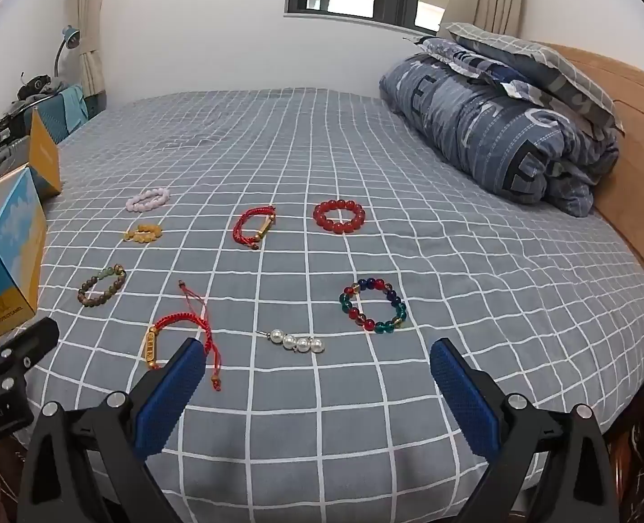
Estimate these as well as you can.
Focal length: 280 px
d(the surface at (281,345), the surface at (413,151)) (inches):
27.8
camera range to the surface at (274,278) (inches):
11.0
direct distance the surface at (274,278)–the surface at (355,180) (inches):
11.3
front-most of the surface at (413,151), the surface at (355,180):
surface at (355,180)
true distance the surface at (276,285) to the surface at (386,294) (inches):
4.4
